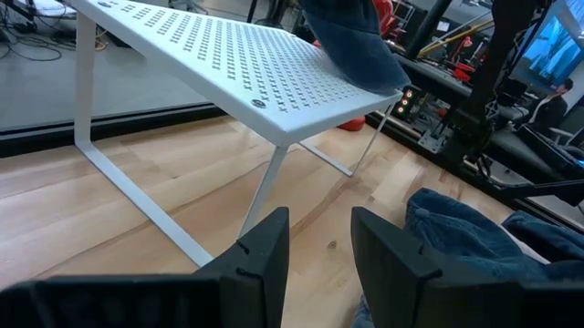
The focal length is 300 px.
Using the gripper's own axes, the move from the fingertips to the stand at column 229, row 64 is 6.0 centimetres to the left, 5.2 centimetres up and 14.2 centimetres forward.
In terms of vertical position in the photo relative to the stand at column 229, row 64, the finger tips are further down.
